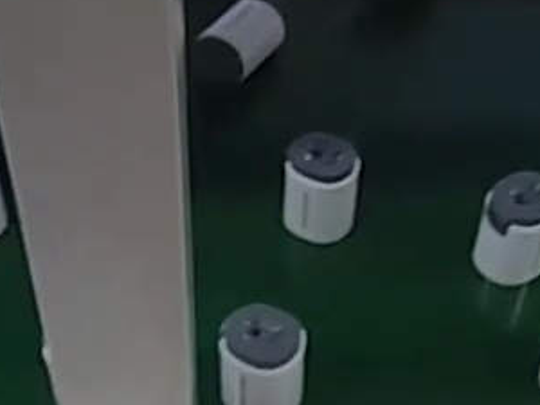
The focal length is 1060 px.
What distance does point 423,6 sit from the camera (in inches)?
23.88

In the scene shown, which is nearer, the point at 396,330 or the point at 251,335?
the point at 251,335

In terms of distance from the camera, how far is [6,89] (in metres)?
0.218

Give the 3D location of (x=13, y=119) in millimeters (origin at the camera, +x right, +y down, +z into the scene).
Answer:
(-54, -17, 224)

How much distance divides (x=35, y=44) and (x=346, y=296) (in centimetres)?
29.1

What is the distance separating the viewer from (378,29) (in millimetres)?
576

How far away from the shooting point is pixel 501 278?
450 mm

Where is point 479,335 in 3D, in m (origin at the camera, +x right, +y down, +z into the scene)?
(0.095, 0.060, 0.478)

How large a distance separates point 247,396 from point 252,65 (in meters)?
0.196

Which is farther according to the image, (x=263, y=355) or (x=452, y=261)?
(x=452, y=261)

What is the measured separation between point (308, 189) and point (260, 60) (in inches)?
4.31

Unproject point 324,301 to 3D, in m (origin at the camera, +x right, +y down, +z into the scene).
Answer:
(0.025, 0.045, 0.487)

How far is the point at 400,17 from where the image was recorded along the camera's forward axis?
59.1 cm

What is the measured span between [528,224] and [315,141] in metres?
0.095

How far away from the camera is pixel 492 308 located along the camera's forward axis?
482 millimetres

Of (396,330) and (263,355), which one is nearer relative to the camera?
(263,355)

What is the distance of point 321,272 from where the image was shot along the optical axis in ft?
1.614

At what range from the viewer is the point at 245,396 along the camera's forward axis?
39.3cm

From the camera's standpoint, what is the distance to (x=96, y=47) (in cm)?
23.7

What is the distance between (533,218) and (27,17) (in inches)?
10.58

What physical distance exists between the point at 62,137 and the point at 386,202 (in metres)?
0.278
